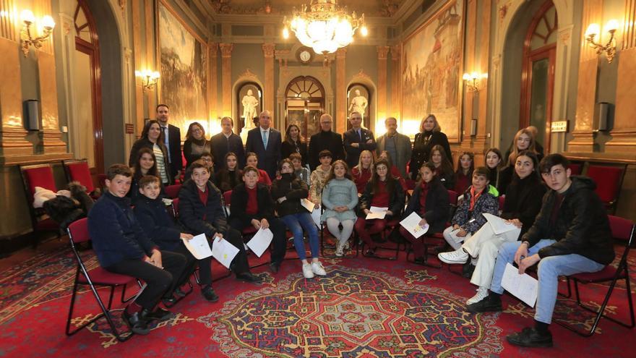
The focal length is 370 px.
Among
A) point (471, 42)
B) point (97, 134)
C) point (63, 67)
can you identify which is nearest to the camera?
point (63, 67)

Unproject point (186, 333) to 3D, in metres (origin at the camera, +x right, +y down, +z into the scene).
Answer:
(-1.10, 1.30, 3.14)

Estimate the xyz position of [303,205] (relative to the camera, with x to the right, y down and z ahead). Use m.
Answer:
(-0.20, 0.37, 5.12)

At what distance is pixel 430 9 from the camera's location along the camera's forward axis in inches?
483

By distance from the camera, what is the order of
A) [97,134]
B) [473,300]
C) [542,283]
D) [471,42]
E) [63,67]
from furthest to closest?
[471,42] > [97,134] > [63,67] > [473,300] > [542,283]

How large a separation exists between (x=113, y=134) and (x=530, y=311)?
27.2 feet

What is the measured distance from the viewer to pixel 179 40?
11430 millimetres

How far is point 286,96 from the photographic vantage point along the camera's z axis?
15914 millimetres

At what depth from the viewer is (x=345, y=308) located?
364cm

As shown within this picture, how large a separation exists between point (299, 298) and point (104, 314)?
1775 mm

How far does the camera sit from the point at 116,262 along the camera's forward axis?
3.07 metres

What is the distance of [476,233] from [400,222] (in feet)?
3.70

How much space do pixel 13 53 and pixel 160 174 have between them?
2669 millimetres

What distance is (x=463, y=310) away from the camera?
3.60 m

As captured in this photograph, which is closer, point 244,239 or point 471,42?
point 244,239

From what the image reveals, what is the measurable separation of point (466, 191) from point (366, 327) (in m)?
2.34

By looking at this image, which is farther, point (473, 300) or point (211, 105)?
point (211, 105)

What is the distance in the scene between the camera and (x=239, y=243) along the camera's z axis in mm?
4344

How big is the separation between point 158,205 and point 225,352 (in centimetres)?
166

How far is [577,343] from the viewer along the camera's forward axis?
298 centimetres

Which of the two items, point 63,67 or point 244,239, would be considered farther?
point 63,67

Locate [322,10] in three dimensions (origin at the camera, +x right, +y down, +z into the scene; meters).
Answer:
(0.11, -3.79, 8.41)

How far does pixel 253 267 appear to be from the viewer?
482 centimetres
